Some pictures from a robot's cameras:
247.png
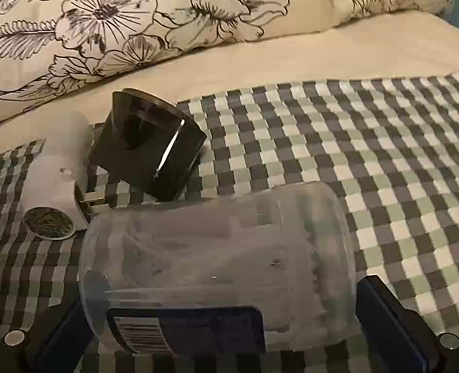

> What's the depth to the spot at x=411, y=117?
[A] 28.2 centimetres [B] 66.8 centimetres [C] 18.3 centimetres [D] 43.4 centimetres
C
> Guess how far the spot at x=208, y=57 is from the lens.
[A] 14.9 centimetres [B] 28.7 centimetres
B
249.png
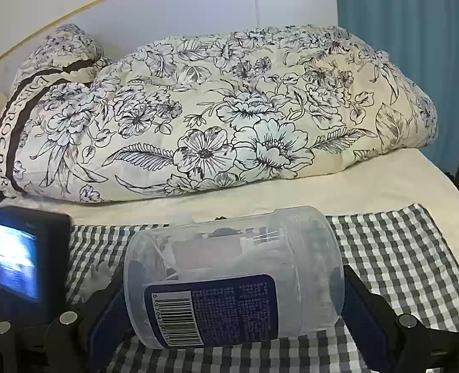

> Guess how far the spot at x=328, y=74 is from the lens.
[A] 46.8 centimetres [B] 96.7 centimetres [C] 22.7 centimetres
A
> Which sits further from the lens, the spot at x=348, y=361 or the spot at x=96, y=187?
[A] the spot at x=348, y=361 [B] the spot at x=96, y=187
B
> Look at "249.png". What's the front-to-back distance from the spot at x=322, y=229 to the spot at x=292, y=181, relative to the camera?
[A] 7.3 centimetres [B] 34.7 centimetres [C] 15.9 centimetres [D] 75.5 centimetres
B
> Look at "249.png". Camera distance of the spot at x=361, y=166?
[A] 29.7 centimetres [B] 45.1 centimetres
B
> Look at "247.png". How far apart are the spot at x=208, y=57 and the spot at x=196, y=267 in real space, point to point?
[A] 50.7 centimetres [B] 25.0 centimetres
B
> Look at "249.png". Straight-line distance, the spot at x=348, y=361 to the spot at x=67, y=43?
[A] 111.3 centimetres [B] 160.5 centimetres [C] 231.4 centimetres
A
